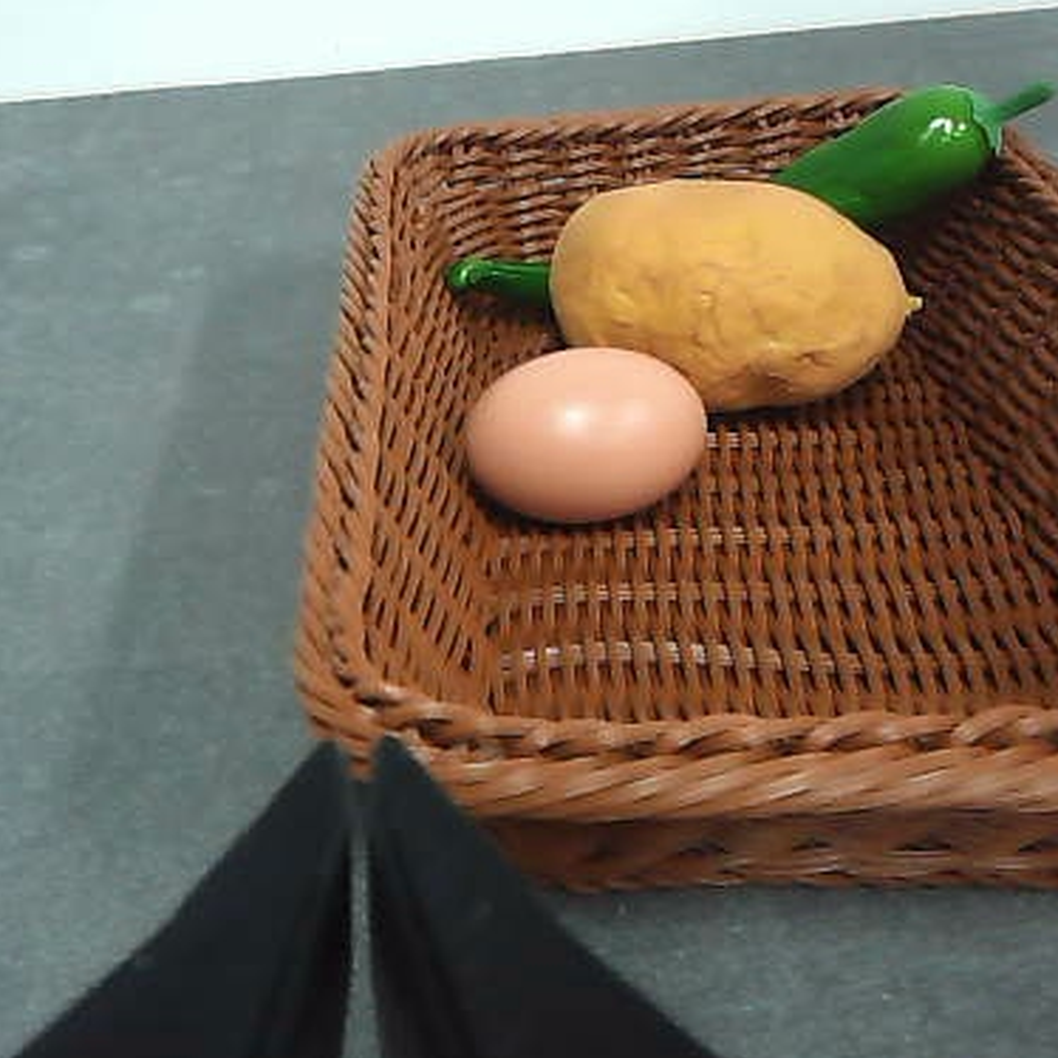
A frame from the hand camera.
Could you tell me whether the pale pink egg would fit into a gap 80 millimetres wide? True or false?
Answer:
True
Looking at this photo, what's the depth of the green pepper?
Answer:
Roughly 368 millimetres
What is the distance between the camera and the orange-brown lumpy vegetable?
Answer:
Roughly 326 millimetres
